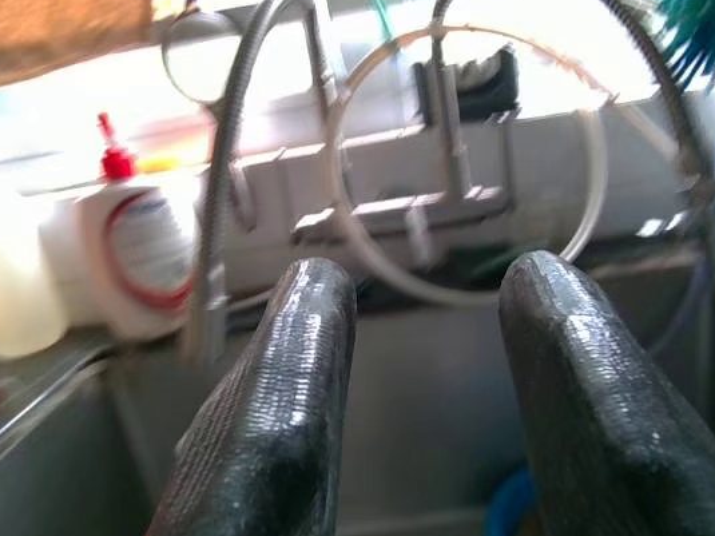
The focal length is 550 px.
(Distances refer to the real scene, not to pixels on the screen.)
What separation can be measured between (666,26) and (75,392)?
47.6 cm

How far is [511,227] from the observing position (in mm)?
451

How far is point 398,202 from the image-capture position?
1.412 feet

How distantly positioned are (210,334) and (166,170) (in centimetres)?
26.0

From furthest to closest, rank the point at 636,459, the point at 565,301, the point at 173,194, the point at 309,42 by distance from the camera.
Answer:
the point at 173,194 > the point at 309,42 > the point at 565,301 > the point at 636,459

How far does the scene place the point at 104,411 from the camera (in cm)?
45.2

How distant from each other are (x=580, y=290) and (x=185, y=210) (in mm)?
439

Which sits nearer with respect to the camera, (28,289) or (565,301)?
(565,301)

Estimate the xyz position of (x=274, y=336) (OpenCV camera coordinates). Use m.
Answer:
(-0.011, 0.009, 0.072)

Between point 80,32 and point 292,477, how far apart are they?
1.545 feet

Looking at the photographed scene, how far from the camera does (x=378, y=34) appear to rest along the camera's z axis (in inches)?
16.04

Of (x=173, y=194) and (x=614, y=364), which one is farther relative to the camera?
(x=173, y=194)

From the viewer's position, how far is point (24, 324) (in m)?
0.45

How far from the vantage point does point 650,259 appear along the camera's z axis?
42.7 cm

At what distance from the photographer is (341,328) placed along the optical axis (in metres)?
0.08

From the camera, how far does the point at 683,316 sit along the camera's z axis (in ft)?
1.41

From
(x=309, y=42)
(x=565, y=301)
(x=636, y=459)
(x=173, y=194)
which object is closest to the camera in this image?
(x=636, y=459)

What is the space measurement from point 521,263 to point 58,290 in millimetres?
496

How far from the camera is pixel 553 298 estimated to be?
7.8 centimetres

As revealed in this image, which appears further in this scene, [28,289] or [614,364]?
[28,289]

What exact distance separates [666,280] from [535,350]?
412 millimetres

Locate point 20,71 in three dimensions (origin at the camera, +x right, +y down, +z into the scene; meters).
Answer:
(-0.265, -0.156, 0.425)

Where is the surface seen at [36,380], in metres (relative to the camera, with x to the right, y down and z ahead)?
(-0.246, 0.086, 0.419)
